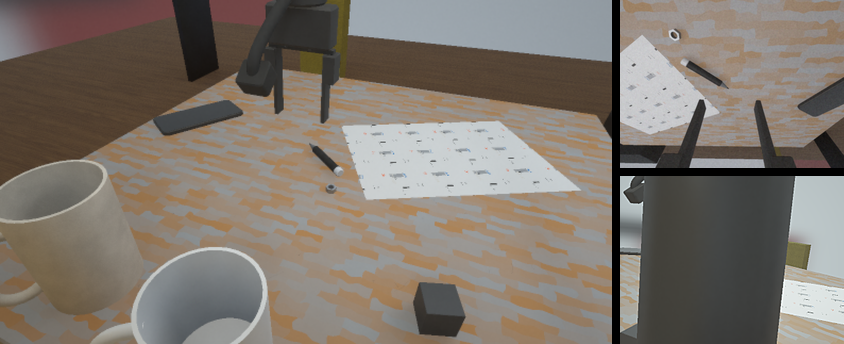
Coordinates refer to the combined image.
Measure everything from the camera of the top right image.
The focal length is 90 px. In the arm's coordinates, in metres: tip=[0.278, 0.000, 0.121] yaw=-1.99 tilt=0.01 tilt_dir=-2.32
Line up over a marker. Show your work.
Marker: pixel (702, 72)
Spot straight below the gripper: (730, 77)
Offset right in the picture ≈ -0.047 m
Offset up in the picture ≈ 0.017 m
Picture right, in the arm's axes = (cos(yaw), sin(yaw)) = (cos(-1.99), sin(-1.99)) = (-0.407, -0.913)
Picture up, in the arm's axes = (-sin(yaw), cos(yaw)) = (0.913, -0.407)
Move = offset right × picture right + offset up × picture up = -0.047 × (-0.407, -0.913) + 0.017 × (0.913, -0.407) = (0.035, 0.036) m
Target = tip + move = (0.278, 0.000) + (0.035, 0.036) = (0.313, 0.036) m
Length of the move = √(0.035² + 0.036²) = 0.050 m
Lined up to begin with (within 0.02 m)? 0.050 ≥ 0.02, so no
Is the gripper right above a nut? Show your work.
Nut: pixel (673, 36)
Spot straight below the gripper: (730, 77)
Offset right in the picture ≈ -0.080 m
Offset up in the picture ≈ 0.071 m
Picture right, in the arm's axes = (cos(yaw), sin(yaw)) = (cos(-1.99), sin(-1.99)) = (-0.407, -0.913)
Picture up, in the arm's axes = (-sin(yaw), cos(yaw)) = (0.913, -0.407)
Move = offset right × picture right + offset up × picture up = -0.080 × (-0.407, -0.913) + 0.071 × (0.913, -0.407) = (0.097, 0.044) m
Target = tip + move = (0.278, 0.000) + (0.097, 0.044) = (0.375, 0.044) m
Length of the move = √(0.097² + 0.044²) = 0.107 m
Lined up (within 0.02 m)? 0.107 ≥ 0.02, so no
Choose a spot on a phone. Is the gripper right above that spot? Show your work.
Phone: pixel (824, 99)
Spot straight below the gripper: (730, 77)
Offset right in the picture ≈ 0.199 m
Offset up in the picture ≈ -0.051 m
Picture right, in the arm's axes = (cos(yaw), sin(yaw)) = (cos(-1.99), sin(-1.99)) = (-0.407, -0.913)
Picture up, in the arm's axes = (-sin(yaw), cos(yaw)) = (0.913, -0.407)
Move = offset right × picture right + offset up × picture up = 0.199 × (-0.407, -0.913) + (-0.051) × (0.913, -0.407) = (-0.128, -0.161) m
Target = tip + move = (0.278, 0.000) + (-0.128, -0.161) = (0.150, -0.161) m
Length of the move = √((-0.128)² + (-0.161)²) = 0.206 m
Lined up (within 0.02 m)? 0.206 ≥ 0.02, so no
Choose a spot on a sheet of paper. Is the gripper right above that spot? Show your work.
Sheet of paper: pixel (655, 90)
Spot straight below the gripper: (730, 77)
Offset right in the picture ≈ -0.163 m
Offset up in the picture ≈ -0.035 m
Picture right, in the arm's axes = (cos(yaw), sin(yaw)) = (cos(-1.99), sin(-1.99)) = (-0.407, -0.913)
Picture up, in the arm's axes = (-sin(yaw), cos(yaw)) = (0.913, -0.407)
Move = offset right × picture right + offset up × picture up = -0.163 × (-0.407, -0.913) + (-0.035) × (0.913, -0.407) = (0.034, 0.163) m
Target = tip + move = (0.278, 0.000) + (0.034, 0.163) = (0.312, 0.163) m
Length of the move = √(0.034² + 0.163²) = 0.167 m
Lined up (within 0.02 m)? 0.167 ≥ 0.02, so no
